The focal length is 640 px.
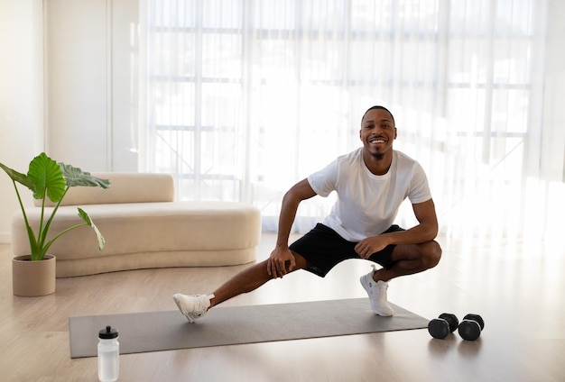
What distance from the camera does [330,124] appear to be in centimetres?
638

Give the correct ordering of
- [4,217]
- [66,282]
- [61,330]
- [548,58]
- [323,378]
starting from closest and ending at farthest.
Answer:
[323,378]
[61,330]
[66,282]
[4,217]
[548,58]

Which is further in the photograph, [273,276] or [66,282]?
[66,282]

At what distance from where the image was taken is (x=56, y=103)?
5930 mm

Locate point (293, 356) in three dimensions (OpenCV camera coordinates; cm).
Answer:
(5, 67, 256)

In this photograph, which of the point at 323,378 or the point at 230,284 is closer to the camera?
the point at 323,378

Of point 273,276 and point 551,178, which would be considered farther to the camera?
point 551,178

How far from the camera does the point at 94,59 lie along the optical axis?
594 centimetres

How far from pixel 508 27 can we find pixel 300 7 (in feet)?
6.94

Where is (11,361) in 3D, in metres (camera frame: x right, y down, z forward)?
(-1.03, 0.65, 2.42)

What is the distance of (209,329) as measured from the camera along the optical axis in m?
2.90

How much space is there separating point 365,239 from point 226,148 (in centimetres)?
364

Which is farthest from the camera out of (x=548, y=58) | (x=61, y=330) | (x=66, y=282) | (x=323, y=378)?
(x=548, y=58)

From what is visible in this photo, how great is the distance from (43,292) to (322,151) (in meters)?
3.49

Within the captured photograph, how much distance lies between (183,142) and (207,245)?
2.10 meters

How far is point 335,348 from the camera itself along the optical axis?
8.76ft

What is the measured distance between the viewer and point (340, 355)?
2.57 meters

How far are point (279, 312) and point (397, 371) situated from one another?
989mm

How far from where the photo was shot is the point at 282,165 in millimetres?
6371

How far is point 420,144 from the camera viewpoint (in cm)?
644

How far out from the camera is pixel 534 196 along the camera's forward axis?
6.55 meters

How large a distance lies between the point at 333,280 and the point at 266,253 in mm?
1126

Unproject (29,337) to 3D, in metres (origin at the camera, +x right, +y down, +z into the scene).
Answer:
(-1.09, 0.63, 2.73)
